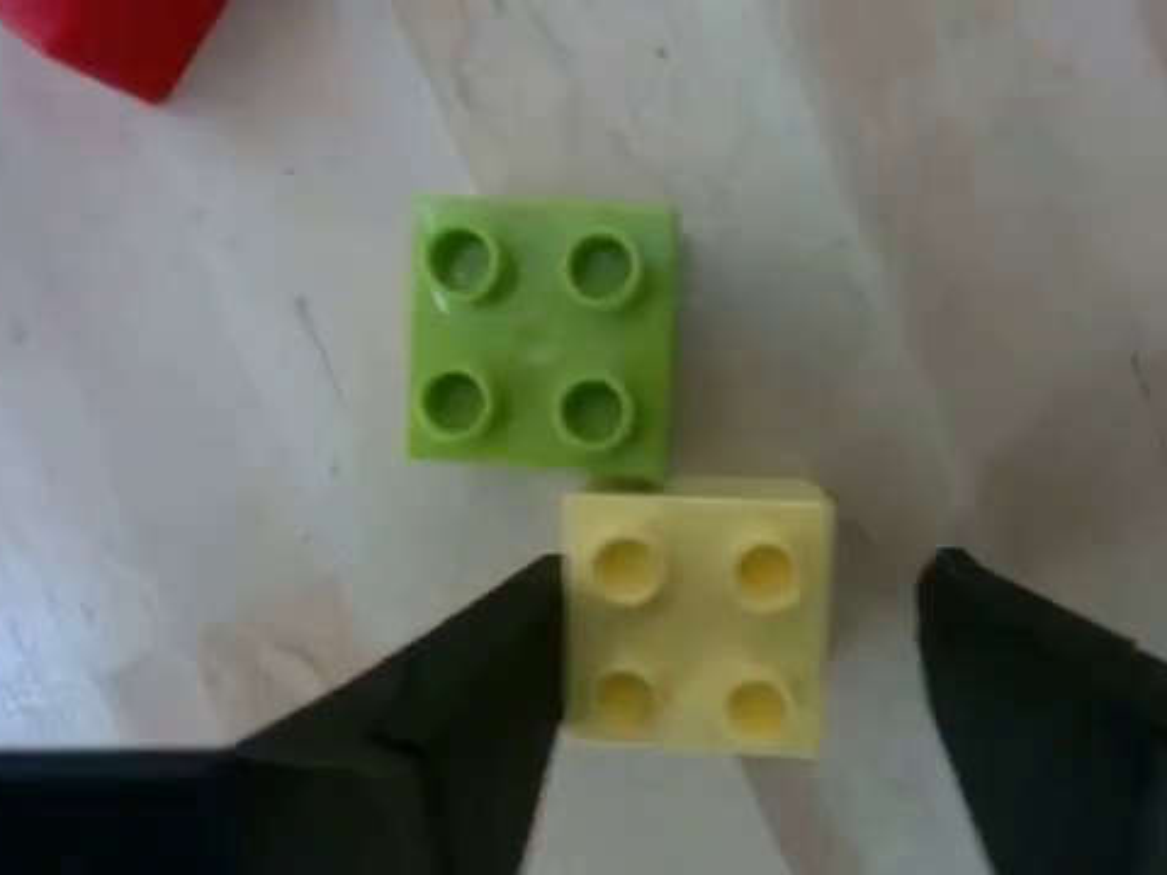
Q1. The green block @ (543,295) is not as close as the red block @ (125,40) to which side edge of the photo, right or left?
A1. left

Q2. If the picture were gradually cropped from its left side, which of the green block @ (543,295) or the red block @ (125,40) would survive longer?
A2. the green block

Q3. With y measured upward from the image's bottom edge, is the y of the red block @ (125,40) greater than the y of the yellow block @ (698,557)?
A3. yes

